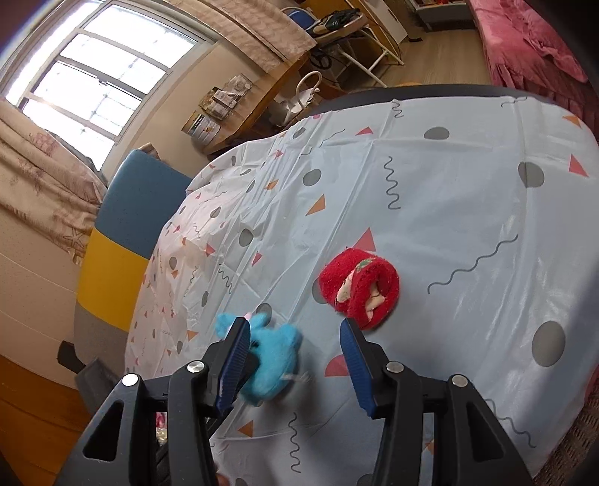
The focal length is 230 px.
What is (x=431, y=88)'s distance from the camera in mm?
216

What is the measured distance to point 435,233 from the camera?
0.557 ft

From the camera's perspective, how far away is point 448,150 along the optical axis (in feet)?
0.586

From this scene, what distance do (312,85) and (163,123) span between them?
78.3 centimetres

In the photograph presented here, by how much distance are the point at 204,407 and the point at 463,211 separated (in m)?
0.217

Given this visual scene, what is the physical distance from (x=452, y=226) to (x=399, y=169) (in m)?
0.093

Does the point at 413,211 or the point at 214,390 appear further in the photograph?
the point at 413,211

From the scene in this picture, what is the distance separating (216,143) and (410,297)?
0.936 meters

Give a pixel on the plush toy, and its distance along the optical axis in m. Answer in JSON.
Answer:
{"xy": [273, 359], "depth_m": 0.182}

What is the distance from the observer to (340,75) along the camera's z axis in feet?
4.150

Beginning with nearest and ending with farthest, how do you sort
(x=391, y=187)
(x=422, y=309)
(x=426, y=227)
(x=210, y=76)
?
(x=422, y=309) → (x=426, y=227) → (x=391, y=187) → (x=210, y=76)

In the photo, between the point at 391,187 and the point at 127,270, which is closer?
the point at 391,187

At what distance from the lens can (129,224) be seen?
766 millimetres

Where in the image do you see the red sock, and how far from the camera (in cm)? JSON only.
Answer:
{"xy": [359, 288], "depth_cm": 15.0}

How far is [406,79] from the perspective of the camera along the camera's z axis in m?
0.954

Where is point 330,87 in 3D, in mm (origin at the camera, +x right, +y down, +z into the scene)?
(158, -770, 799)

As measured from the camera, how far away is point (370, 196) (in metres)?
0.235

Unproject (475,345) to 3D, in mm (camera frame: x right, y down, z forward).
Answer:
(126, 59, 116)

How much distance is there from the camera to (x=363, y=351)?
0.281 feet
